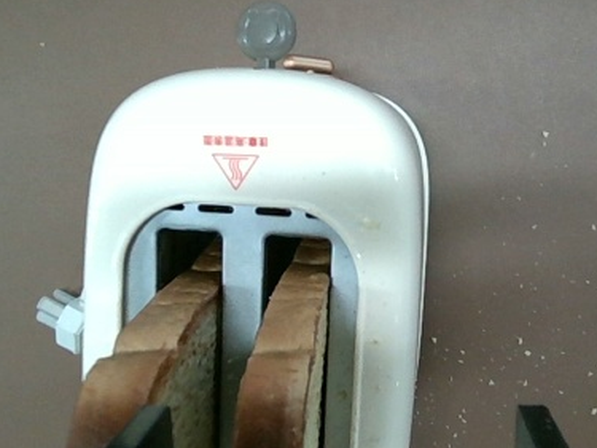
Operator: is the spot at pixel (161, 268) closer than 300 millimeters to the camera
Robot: yep
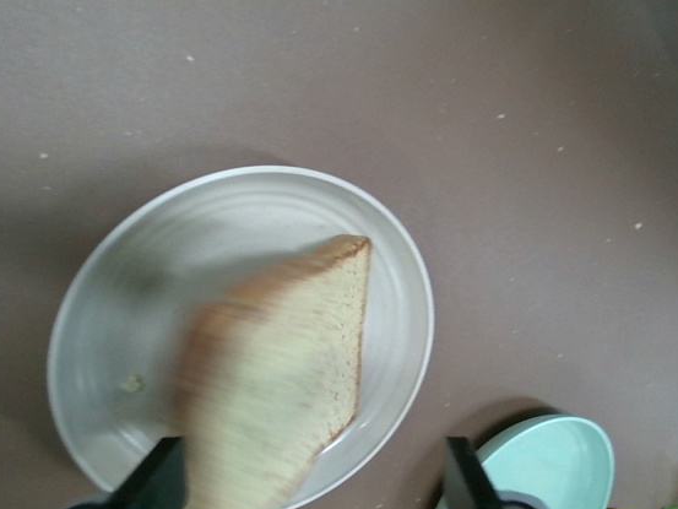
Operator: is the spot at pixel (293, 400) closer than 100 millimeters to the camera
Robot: nope
